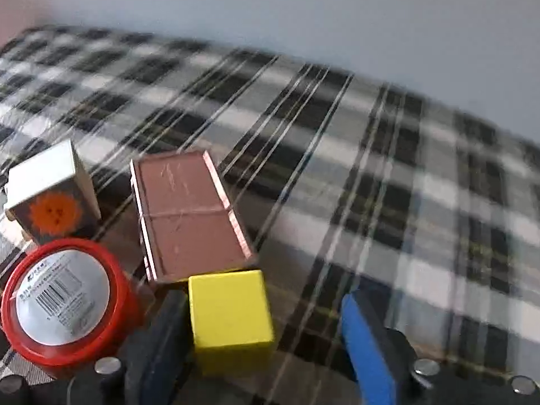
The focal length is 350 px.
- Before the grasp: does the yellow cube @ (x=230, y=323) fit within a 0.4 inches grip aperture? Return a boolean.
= False
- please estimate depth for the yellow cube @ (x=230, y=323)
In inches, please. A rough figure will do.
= 4
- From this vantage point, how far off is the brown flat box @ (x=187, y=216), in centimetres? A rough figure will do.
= 14
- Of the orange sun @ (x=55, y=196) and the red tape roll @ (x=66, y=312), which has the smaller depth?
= red tape roll
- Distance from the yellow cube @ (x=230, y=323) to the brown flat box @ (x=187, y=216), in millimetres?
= 57
